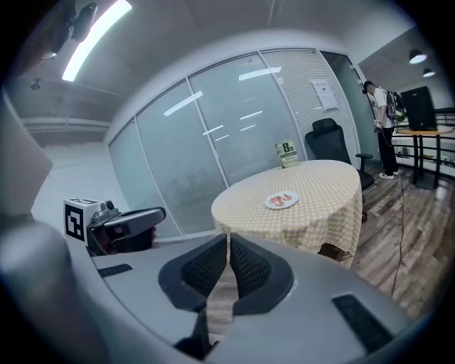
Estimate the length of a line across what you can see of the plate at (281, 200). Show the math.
True size: about 14.9 cm
Edges: (264, 203), (298, 197)
Apparent size = sqrt((298 - 264)^2 + (203 - 197)^2) = 35 px
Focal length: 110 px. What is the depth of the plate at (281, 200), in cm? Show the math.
Distance from the camera = focal length * true size / apparent size = 110 * 14.9 / 35 = 46.8 cm
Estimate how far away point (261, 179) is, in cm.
90.5
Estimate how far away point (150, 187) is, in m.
1.564
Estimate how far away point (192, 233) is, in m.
1.640
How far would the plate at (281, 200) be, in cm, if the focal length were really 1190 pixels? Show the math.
Distance from the camera = focal length * true size / apparent size = 1190 * 14.9 / 35 = 506.6 cm
